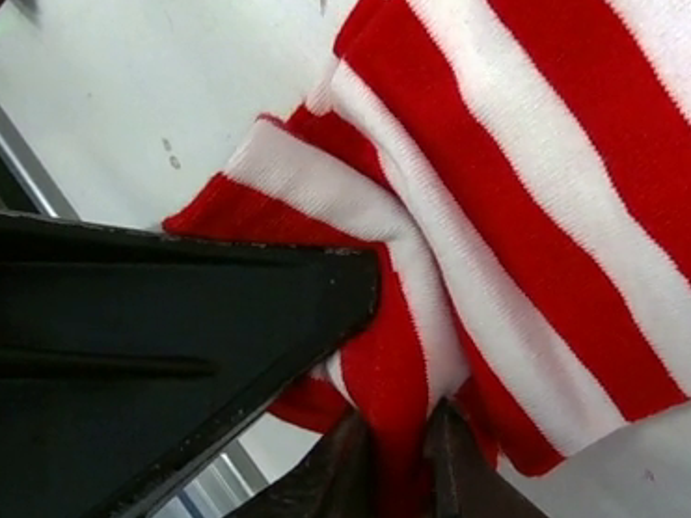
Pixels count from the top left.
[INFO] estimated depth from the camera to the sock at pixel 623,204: 10.2 centimetres
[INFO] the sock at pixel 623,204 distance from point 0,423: 10.9 centimetres
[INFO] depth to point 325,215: 13.5 centimetres
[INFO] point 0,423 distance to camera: 13.0 centimetres
